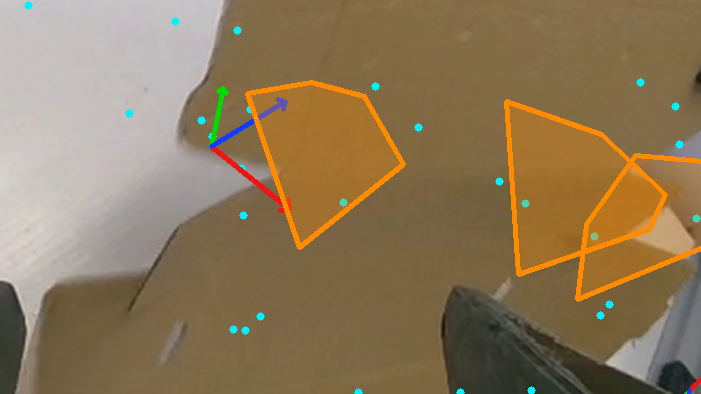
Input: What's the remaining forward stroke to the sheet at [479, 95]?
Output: approximately 0.111 m
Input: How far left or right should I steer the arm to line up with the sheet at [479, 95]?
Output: right 0.075 m
